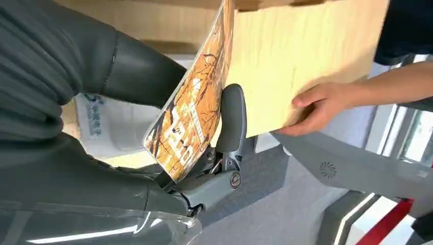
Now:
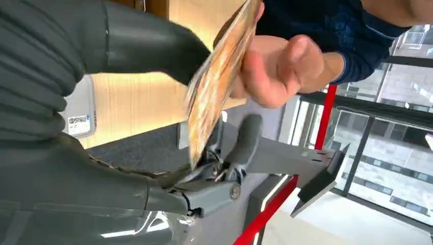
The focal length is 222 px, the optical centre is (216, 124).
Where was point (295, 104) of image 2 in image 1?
[390, 109]
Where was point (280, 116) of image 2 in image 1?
[369, 121]
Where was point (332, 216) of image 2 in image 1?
out of view
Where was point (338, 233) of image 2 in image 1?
out of view
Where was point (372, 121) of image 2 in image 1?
out of view
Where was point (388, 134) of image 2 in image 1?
out of view
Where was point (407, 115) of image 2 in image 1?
out of view
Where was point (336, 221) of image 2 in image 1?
out of view
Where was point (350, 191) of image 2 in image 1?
out of view
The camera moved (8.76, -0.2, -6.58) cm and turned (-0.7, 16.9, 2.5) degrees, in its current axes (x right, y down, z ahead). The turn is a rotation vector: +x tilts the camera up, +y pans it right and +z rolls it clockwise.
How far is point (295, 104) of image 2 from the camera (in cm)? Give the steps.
Match in image 1: (390, 109)
Lens distortion: small
With the camera's turn undone = (390, 109) rotated by (0.7, -16.9, -2.5) degrees = (301, 104)
Shift in x = 301 − 295 = 6 px, too small to triangulate
Depth by eye ≈ 333.5 cm
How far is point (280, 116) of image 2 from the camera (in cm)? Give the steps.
Match in image 1: (369, 121)
Lens distortion: small
With the camera's turn undone = (369, 121) rotated by (0.7, -16.9, -2.5) degrees = (287, 114)
Shift in x = 287 − 280 = 7 px, too small to triangulate
Depth by eye ≈ 324.0 cm
